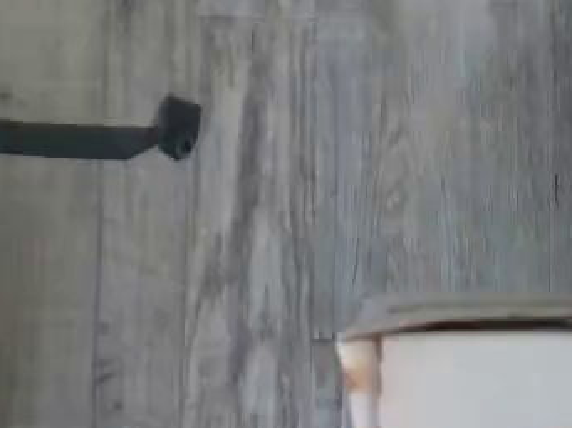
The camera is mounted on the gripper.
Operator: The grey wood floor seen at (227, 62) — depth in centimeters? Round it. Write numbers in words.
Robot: fifty-seven centimetres
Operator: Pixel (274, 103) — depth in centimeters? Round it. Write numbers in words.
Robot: fifty-seven centimetres
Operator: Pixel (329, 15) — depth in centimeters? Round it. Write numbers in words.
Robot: fifty-seven centimetres
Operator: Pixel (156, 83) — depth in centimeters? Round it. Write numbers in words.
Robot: fifty-seven centimetres
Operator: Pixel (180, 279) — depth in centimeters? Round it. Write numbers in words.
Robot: fifty-six centimetres
